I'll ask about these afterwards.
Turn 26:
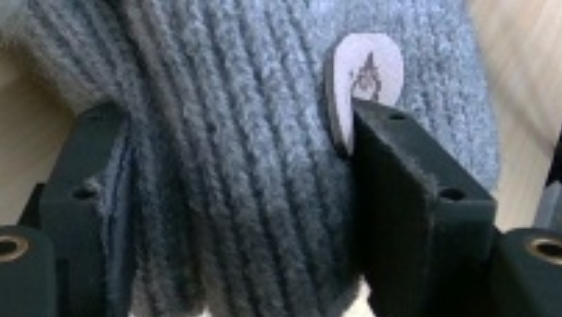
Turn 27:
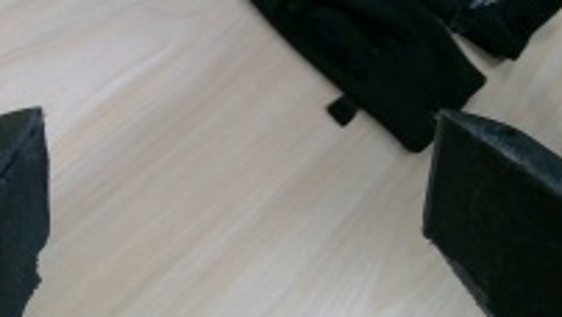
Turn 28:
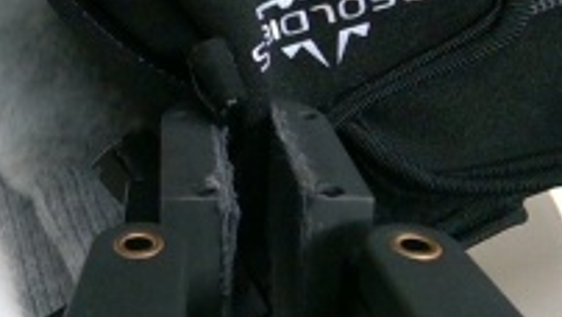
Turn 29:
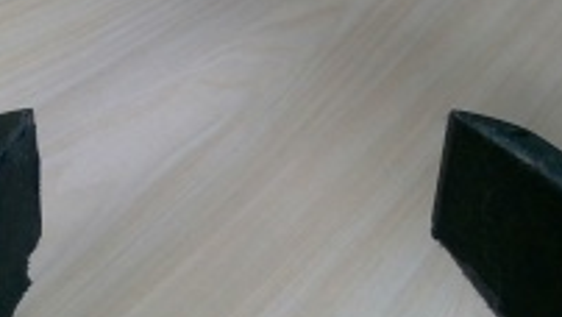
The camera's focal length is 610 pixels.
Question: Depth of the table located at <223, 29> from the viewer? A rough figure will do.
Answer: 35 cm.

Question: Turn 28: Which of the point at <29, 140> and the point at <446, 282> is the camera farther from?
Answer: The point at <29, 140>.

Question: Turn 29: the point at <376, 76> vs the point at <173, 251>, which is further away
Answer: The point at <376, 76>.

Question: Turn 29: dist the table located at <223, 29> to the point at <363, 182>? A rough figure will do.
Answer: 12 cm.

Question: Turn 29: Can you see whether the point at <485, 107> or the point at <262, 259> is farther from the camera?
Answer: The point at <485, 107>.

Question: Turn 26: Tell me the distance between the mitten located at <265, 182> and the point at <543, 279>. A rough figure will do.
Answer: 4 cm.

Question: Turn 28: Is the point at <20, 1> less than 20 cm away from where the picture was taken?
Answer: Yes.

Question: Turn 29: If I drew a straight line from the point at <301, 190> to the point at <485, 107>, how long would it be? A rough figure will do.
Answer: 15 cm.

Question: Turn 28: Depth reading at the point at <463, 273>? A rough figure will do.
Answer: 7 cm.

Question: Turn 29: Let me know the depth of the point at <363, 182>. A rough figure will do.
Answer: 33 cm.

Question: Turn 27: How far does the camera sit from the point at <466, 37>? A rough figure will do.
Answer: 41 cm.

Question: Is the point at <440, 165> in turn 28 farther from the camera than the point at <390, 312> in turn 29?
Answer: No.

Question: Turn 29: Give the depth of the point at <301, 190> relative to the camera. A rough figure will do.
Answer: 32 cm.

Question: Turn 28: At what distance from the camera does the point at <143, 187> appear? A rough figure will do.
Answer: 9 cm.

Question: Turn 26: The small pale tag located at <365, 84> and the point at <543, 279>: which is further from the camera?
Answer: The small pale tag located at <365, 84>.

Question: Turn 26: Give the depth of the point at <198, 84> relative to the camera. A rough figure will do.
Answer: 9 cm.

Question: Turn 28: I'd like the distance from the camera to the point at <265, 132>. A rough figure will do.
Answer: 10 cm.

